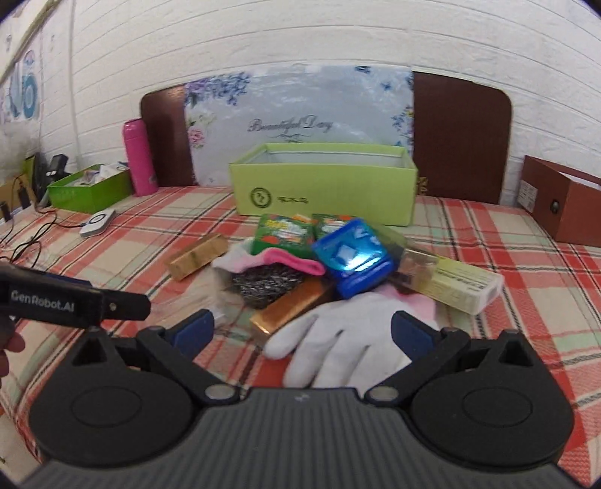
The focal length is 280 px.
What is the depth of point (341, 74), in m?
0.450
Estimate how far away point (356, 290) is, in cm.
23.4
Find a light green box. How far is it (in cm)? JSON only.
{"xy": [284, 179], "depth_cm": 40.4}
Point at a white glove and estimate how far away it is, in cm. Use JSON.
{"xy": [347, 347], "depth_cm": 18.3}
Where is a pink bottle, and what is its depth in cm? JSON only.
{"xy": [142, 173], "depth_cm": 60.1}
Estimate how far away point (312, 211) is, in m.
0.421
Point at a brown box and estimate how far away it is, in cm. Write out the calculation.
Pixel: (197, 255)
Edges: (191, 244), (204, 266)
Span in the image = sqrt((204 - 191)**2 + (266 - 244)**2) = 26 px
Physical span ~ 3.1 cm
Distance from the camera = focal length * physical span / span in the image = 280 * 3.1 / 26 = 33.4 cm
